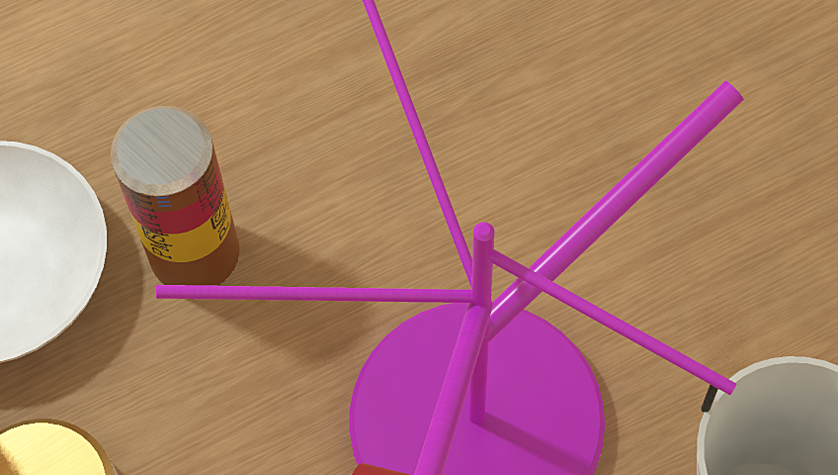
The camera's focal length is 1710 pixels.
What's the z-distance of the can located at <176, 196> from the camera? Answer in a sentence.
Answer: The can located at <176, 196> lies at roughly 88.2 cm from the camera.
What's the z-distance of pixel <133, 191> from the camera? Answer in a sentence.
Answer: Pixel <133, 191> lies at roughly 88.1 cm from the camera.
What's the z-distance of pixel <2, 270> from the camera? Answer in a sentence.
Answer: Pixel <2, 270> lies at roughly 100.0 cm from the camera.
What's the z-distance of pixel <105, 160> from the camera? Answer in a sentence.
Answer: Pixel <105, 160> lies at roughly 103.5 cm from the camera.
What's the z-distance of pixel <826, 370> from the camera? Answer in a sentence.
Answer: Pixel <826, 370> lies at roughly 76.2 cm from the camera.
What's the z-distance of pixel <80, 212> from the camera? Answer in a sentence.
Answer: Pixel <80, 212> lies at roughly 99.8 cm from the camera.
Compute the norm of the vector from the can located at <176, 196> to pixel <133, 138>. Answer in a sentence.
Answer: The can located at <176, 196> and pixel <133, 138> sit about 3.9 cm from each other.
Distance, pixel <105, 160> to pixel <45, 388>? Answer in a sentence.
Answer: The 3D distance between pixel <105, 160> and pixel <45, 388> comes to 14.8 cm.
